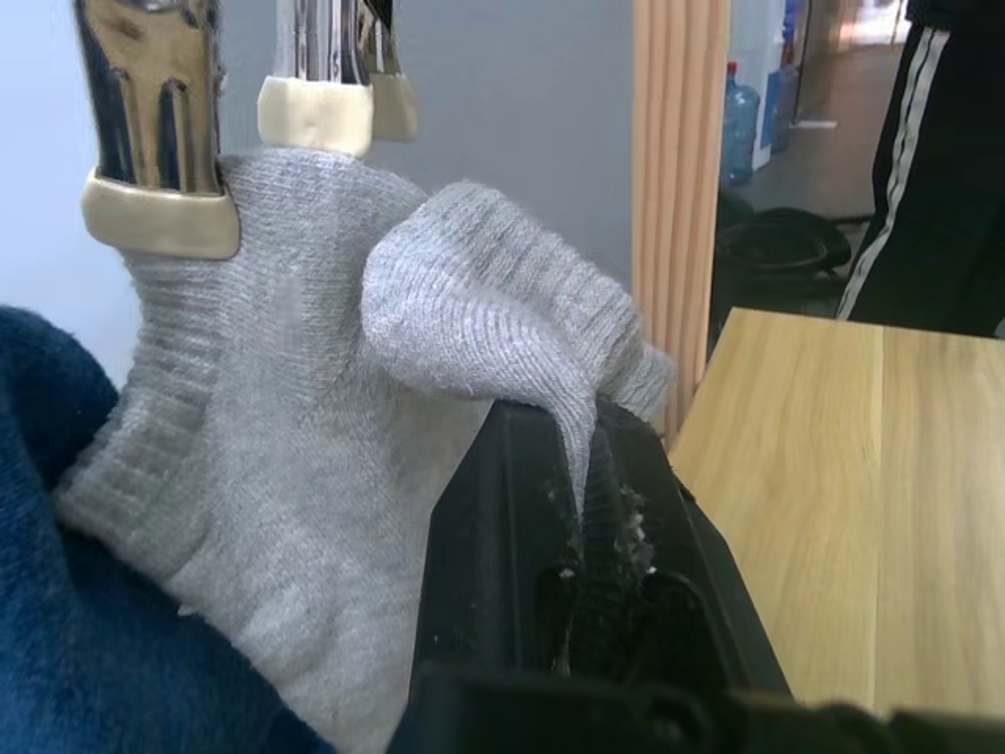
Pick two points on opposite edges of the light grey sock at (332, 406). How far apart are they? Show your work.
Physical size: about 9.0 cm
Edges: (176, 597), (504, 198)
Size in the image = sqrt((504 - 176)^2 + (597 - 198)^2) = 517 px
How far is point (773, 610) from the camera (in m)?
0.26
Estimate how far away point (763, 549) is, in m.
0.29
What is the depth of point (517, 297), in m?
0.10
